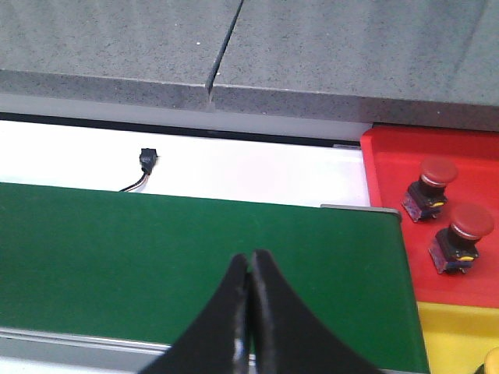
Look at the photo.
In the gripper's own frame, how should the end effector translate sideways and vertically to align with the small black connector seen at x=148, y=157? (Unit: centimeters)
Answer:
13.8 centimeters to the left, 8.4 centimeters down
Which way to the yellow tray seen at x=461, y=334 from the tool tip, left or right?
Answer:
Right
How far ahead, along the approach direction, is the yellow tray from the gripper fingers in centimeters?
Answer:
Approx. 19.1 centimeters
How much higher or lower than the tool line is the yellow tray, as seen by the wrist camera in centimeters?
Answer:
19.3 centimeters down
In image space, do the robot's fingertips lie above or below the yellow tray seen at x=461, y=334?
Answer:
Above
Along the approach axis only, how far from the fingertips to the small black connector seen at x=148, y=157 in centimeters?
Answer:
Approx. 39.1 centimeters
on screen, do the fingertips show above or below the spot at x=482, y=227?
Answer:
Below
